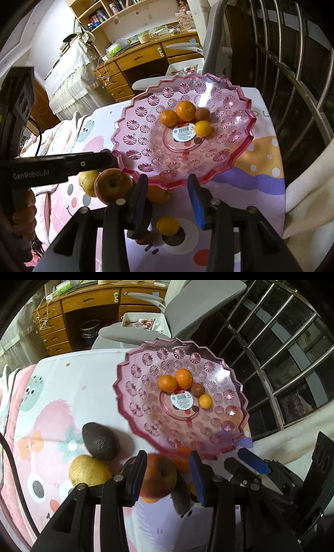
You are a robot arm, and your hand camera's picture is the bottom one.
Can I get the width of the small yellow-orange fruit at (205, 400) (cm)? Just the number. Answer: 3.1
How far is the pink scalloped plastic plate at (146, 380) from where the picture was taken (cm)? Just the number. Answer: 25.7
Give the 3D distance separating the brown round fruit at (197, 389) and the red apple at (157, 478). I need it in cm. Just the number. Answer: 22.2
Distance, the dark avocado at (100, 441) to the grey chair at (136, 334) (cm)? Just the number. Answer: 32.0
